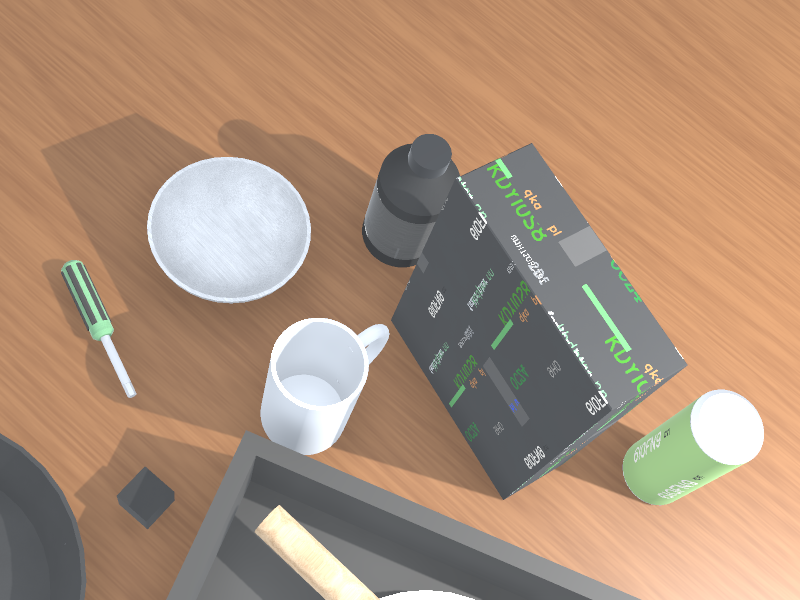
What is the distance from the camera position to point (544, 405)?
2.213 feet

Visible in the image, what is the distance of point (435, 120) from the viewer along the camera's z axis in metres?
0.935

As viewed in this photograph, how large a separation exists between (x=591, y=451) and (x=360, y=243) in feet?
0.820

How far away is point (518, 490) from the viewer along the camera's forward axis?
80.7 cm

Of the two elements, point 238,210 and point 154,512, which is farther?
point 238,210

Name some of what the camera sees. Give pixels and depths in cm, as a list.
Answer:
- bowl (229,229): 85.4 cm
- mug (316,379): 81.7 cm

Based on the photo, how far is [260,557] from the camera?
2.489ft

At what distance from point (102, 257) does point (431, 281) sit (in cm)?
26.8

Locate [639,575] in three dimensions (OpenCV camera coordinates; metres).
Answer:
(0.182, 0.209, 0.806)

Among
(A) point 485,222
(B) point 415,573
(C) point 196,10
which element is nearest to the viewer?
(A) point 485,222

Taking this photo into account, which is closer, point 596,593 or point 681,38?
point 596,593

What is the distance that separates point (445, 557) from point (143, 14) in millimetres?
528

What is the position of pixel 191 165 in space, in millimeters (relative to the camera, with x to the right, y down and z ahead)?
(-164, -106, 837)

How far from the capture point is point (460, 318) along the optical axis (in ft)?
2.393

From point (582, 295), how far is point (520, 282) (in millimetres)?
37

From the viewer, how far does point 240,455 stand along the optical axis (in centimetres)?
71.2

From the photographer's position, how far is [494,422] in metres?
0.758

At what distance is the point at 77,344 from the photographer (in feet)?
2.621
